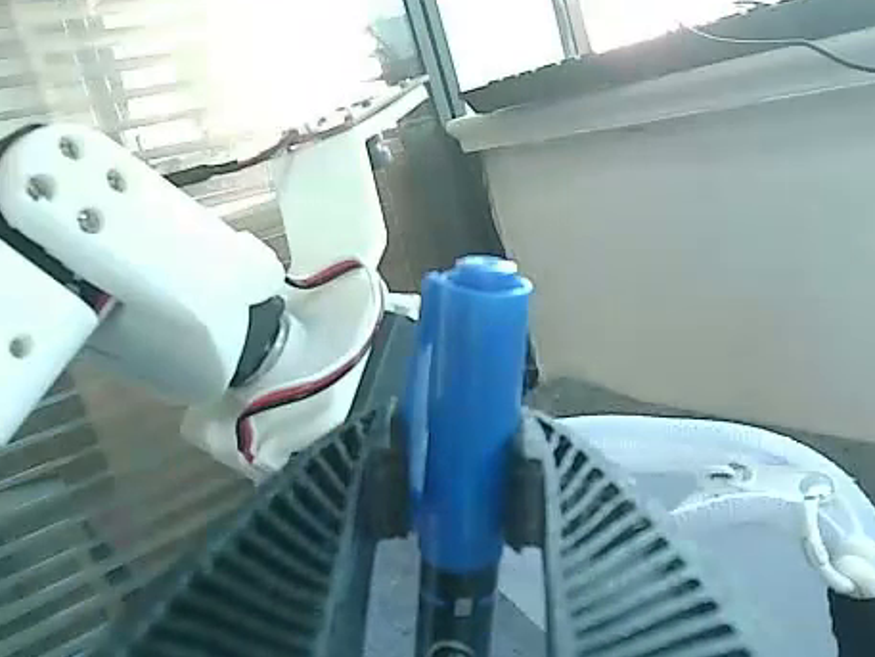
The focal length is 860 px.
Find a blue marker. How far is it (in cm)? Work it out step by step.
Position in the image: (468, 370)
Endpoints: (412, 486), (504, 494)
Size in pixels = √((504 − 412)² + (494 − 486)²) = 92 px
True size ≈ 1.3 cm
Distance from the camera = focal length × true size / size in pixels = 860 × 1.3 / 92 = 12.2 cm
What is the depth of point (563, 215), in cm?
76.2
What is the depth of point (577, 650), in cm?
8.3
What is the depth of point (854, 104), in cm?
51.0
